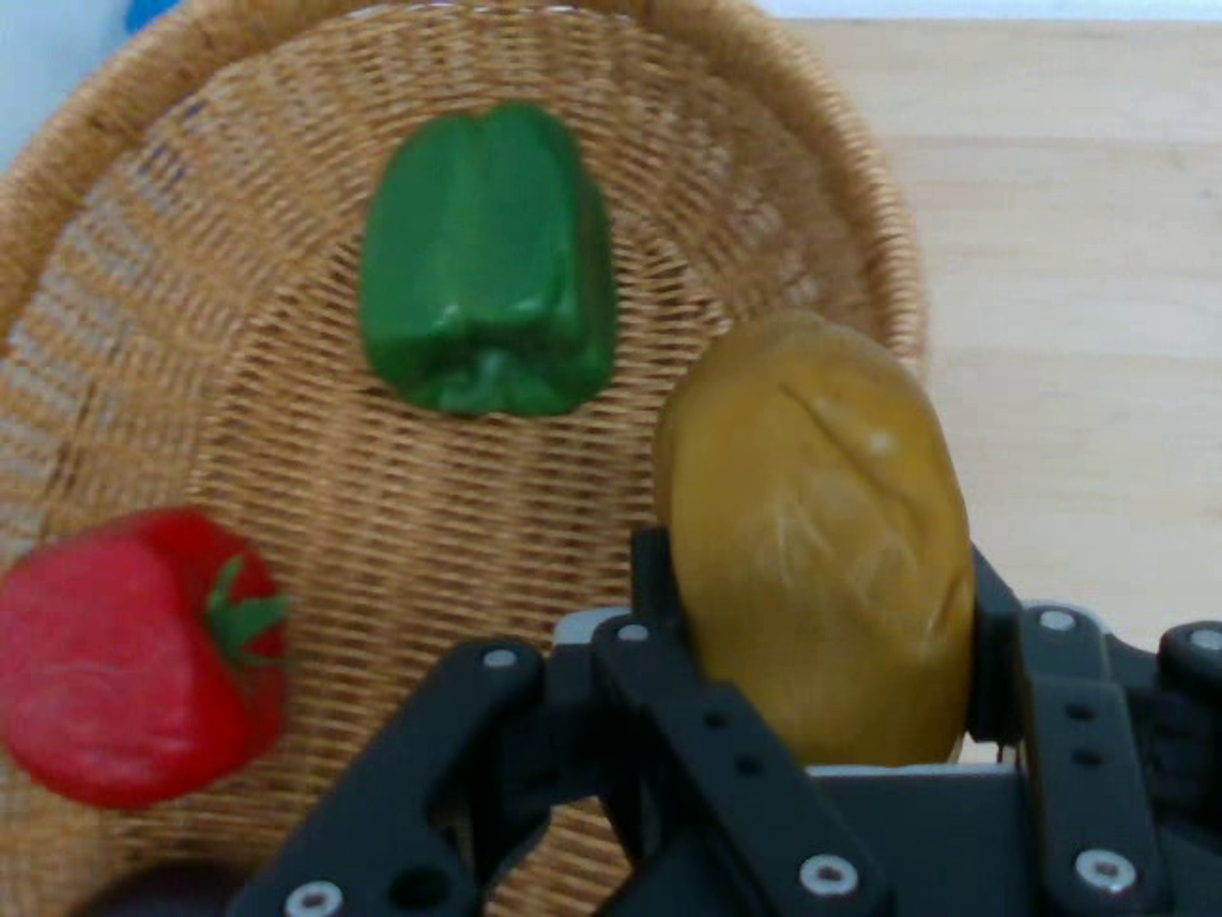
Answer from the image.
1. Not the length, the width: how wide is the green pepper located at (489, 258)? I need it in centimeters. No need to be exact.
It's about 7 cm across.
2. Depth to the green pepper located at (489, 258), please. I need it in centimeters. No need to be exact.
31 cm, roughly.
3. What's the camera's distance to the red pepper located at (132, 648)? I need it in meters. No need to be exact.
It's about 0.28 m away.
